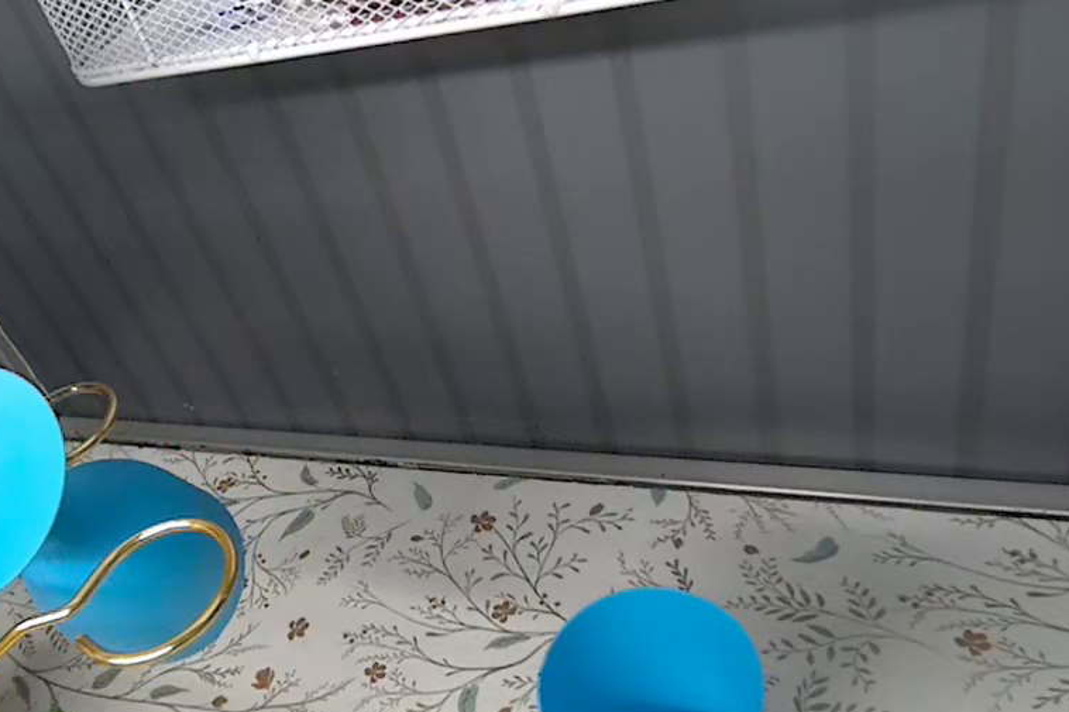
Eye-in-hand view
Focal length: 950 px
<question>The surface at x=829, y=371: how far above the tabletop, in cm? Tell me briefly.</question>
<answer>It's 6.1 cm up.</answer>
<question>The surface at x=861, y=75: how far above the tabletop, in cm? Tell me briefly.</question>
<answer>It's 24.1 cm up.</answer>
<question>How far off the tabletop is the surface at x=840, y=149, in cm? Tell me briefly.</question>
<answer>It's 20.4 cm up.</answer>
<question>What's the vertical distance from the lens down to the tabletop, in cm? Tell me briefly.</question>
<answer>The camera is at 48.4 cm.</answer>
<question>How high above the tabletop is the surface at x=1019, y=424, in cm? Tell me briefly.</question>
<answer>It's 2.4 cm up.</answer>
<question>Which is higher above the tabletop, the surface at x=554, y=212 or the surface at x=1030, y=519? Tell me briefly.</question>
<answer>It's the surface at x=554, y=212.</answer>
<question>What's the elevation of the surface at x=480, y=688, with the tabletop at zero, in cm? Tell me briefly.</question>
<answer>Its height is 0.0 cm.</answer>
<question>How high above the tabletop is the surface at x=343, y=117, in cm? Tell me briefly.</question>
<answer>It's 25.2 cm up.</answer>
